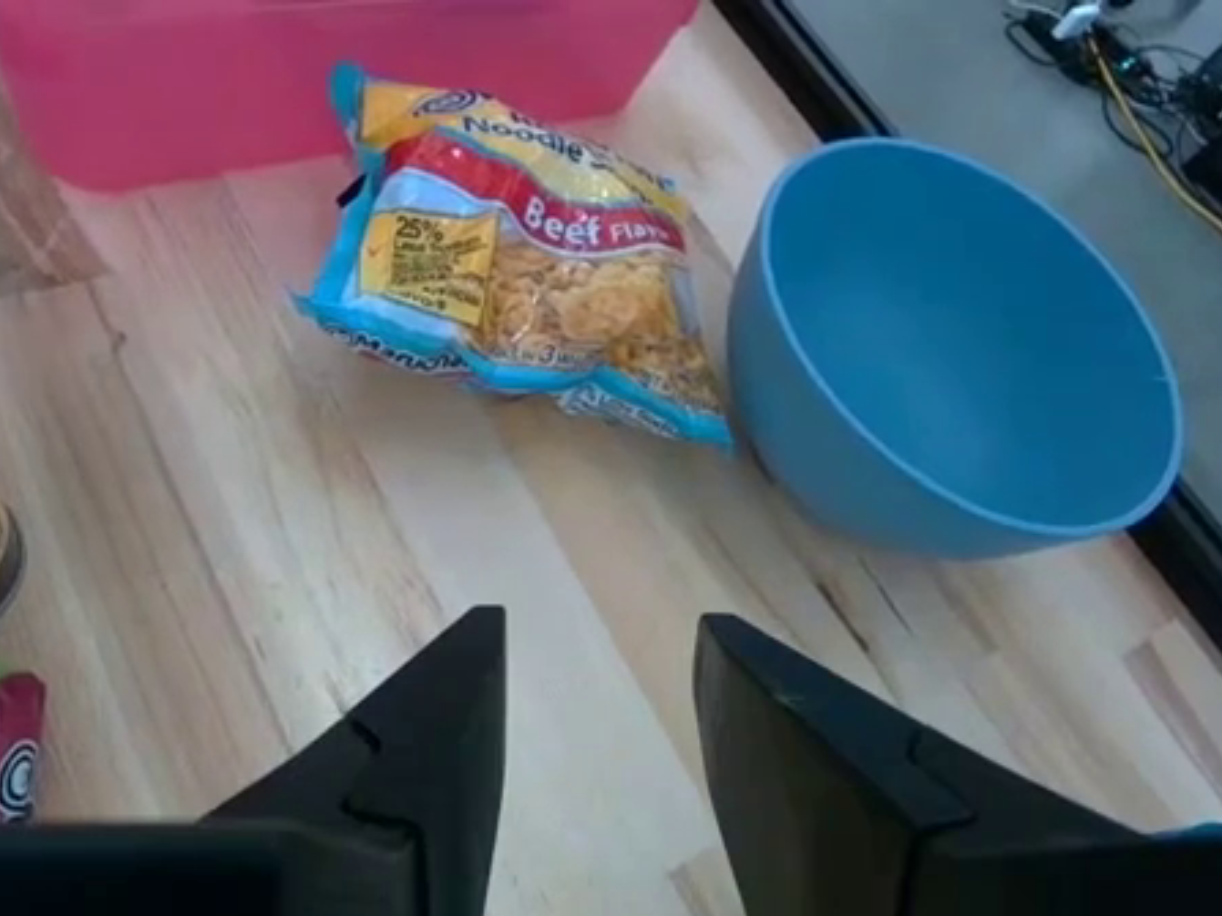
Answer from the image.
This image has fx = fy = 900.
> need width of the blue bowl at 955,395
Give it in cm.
14.8
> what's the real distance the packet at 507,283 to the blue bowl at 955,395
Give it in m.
0.187
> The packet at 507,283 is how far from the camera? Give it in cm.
26.2
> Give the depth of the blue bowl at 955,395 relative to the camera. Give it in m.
0.338
